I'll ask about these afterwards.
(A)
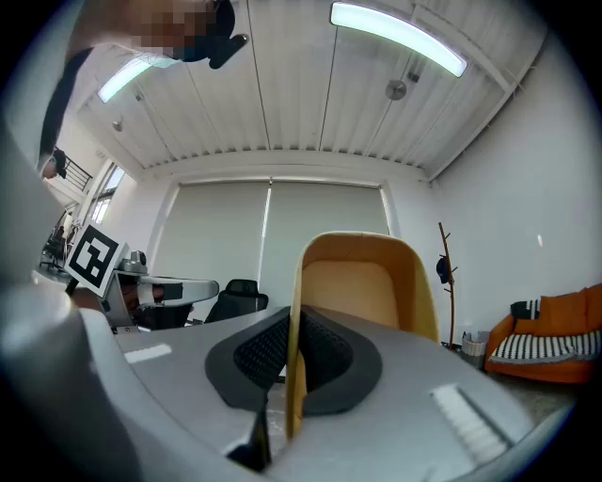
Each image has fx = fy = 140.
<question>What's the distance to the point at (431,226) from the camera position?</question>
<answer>Roughly 5.3ft</answer>
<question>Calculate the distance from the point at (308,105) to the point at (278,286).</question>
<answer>Roughly 6.7ft</answer>
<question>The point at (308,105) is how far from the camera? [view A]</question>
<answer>Roughly 4.0ft</answer>
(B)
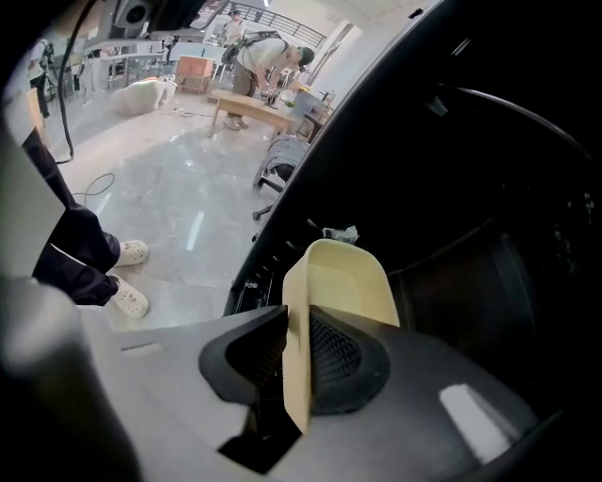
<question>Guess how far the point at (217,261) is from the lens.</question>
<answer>Roughly 2.3ft</answer>
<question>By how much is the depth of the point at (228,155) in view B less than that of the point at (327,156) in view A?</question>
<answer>2.2ft</answer>
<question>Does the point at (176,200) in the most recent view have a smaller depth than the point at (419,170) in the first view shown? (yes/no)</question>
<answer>Yes</answer>
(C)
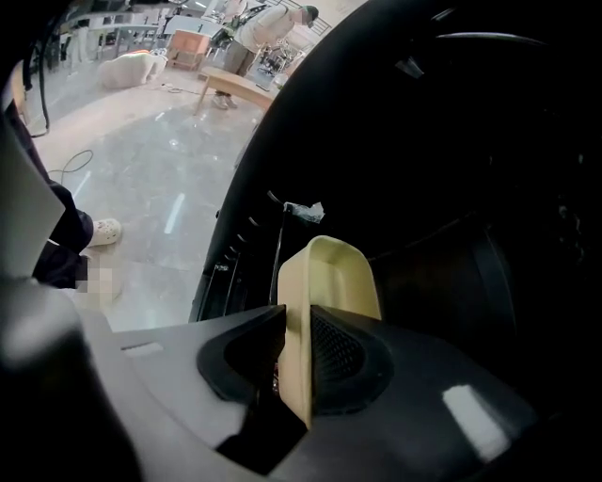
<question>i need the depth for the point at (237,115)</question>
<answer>Roughly 4.4ft</answer>
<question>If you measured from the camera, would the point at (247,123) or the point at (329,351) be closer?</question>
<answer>The point at (329,351)</answer>
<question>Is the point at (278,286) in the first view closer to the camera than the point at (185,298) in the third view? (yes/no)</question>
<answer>No</answer>
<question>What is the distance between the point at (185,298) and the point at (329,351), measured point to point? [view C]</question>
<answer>Roughly 2.4ft</answer>
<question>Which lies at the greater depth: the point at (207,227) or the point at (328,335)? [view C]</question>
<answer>The point at (207,227)</answer>
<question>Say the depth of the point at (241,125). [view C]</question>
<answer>Roughly 4.2ft</answer>
